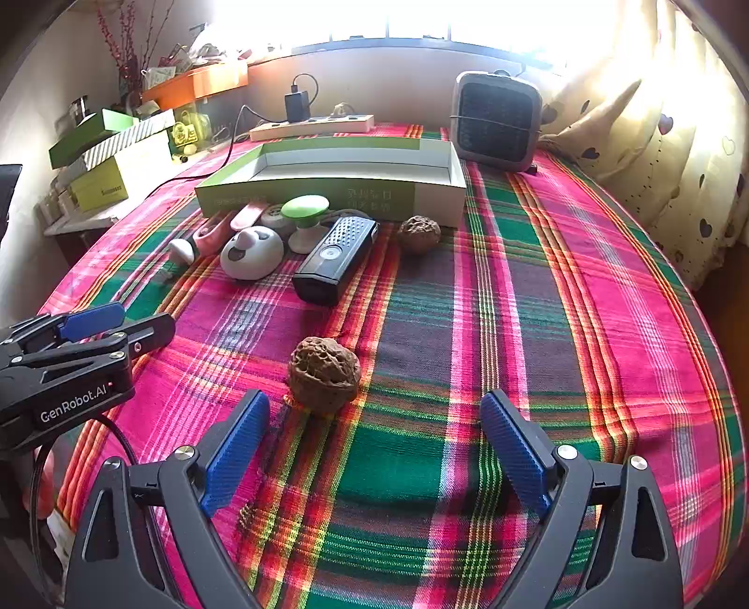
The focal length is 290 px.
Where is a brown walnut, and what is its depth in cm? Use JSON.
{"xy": [324, 374], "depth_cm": 10.3}
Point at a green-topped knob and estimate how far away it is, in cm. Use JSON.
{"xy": [305, 217], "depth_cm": 17.2}
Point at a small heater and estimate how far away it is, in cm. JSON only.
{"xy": [496, 122], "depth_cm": 27.4}
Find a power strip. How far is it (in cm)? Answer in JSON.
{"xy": [312, 125], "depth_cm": 45.9}
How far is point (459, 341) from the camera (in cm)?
14.1
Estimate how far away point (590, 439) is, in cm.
9.7
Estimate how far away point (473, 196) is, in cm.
25.8
